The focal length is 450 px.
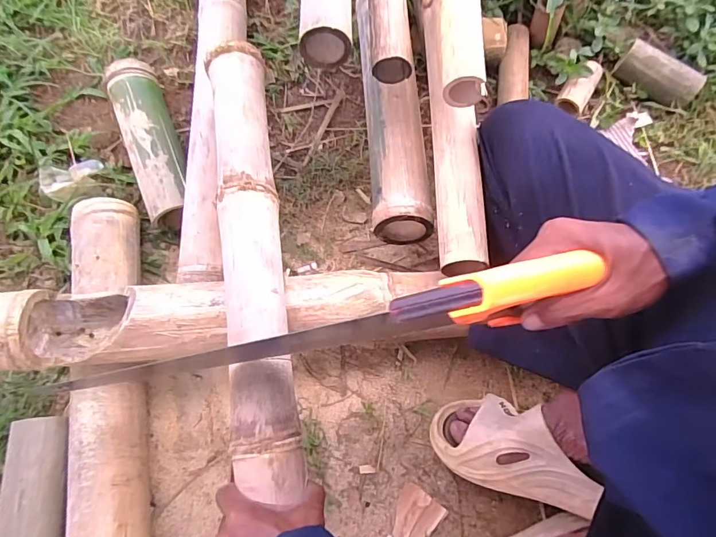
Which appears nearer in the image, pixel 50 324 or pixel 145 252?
pixel 50 324

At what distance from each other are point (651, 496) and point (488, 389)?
34.5 centimetres

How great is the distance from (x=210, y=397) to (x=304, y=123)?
0.487m

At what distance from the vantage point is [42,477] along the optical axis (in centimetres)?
50.3

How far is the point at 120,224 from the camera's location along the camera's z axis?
0.641 m

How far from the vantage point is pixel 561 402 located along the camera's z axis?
20.23 inches

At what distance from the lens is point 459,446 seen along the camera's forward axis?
1.768 feet

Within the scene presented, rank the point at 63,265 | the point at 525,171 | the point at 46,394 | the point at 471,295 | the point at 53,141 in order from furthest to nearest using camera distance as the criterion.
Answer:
1. the point at 53,141
2. the point at 63,265
3. the point at 46,394
4. the point at 525,171
5. the point at 471,295

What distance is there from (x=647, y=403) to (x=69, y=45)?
39.47 inches

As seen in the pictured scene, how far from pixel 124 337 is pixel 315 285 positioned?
0.718 ft

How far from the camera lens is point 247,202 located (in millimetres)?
492

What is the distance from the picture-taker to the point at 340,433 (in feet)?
1.945

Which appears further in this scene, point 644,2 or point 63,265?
point 644,2

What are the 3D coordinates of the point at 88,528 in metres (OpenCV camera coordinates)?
(-0.282, 0.271, 0.465)

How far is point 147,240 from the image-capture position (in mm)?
702

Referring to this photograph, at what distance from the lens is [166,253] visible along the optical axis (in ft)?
2.301

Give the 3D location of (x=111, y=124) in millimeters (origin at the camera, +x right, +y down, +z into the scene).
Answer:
(-433, -253, 781)

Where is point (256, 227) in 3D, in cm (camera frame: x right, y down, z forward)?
(-11.0, -4.5, 48.4)

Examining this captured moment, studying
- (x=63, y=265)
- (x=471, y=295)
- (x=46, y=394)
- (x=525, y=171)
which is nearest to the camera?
(x=471, y=295)

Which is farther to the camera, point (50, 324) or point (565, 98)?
point (565, 98)

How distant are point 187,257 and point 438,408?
1.298ft

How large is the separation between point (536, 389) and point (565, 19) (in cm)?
64.6

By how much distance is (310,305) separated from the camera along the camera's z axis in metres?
0.528
